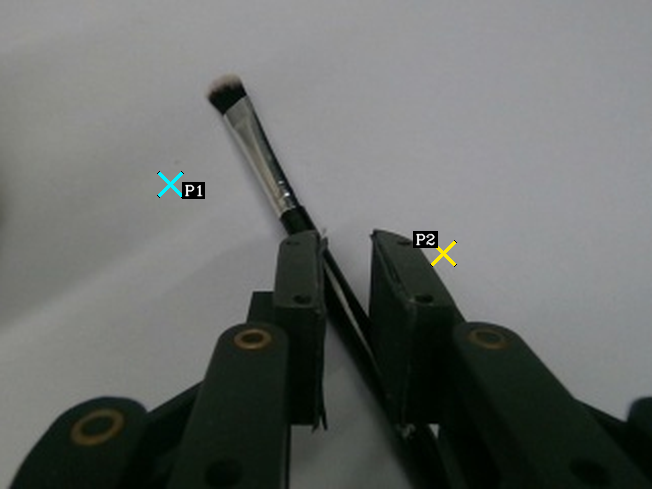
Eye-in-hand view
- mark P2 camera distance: 0.116m
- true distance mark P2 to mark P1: 0.076m
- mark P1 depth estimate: 0.120m
